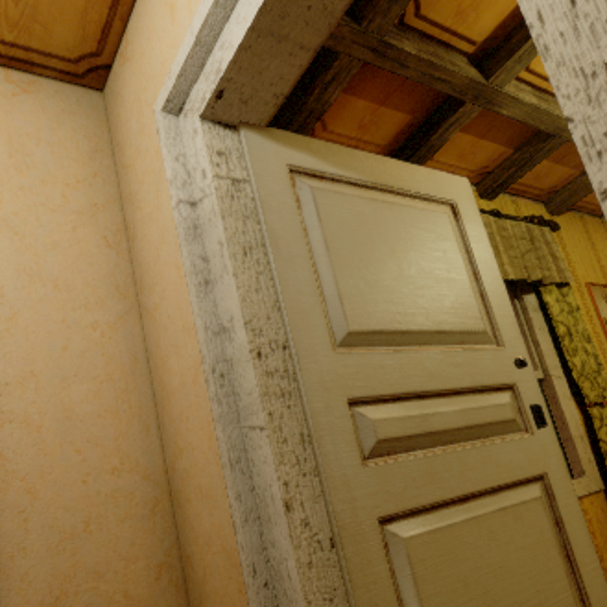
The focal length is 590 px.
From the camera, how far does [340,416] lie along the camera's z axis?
5.72 ft

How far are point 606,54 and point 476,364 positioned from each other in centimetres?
147

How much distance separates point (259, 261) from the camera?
1905mm

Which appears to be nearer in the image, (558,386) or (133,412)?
(133,412)

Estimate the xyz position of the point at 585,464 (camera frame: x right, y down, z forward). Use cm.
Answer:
(185, 106, 354)

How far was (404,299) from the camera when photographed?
2.11 meters

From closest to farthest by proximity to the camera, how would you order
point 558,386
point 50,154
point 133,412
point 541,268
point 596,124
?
point 596,124 → point 133,412 → point 50,154 → point 558,386 → point 541,268

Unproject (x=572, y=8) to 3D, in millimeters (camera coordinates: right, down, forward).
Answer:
(406, -439, 872)

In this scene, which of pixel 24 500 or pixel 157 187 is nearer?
pixel 24 500

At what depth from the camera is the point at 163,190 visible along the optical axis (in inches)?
92.6

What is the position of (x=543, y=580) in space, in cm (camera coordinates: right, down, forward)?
(82, 95, 183)

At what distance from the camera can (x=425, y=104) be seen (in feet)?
11.2

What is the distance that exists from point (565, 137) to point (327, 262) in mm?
2557

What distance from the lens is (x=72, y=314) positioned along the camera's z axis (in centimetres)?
244

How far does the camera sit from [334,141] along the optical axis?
11.8 ft

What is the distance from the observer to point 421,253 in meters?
2.27

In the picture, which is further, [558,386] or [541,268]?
[541,268]

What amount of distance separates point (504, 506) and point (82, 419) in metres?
1.54

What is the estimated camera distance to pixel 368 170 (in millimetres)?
2325

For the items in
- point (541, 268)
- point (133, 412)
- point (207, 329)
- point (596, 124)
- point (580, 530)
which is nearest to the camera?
point (596, 124)

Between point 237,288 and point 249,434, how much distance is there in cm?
43

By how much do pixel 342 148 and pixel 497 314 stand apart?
0.89 metres

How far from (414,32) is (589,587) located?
8.51 ft
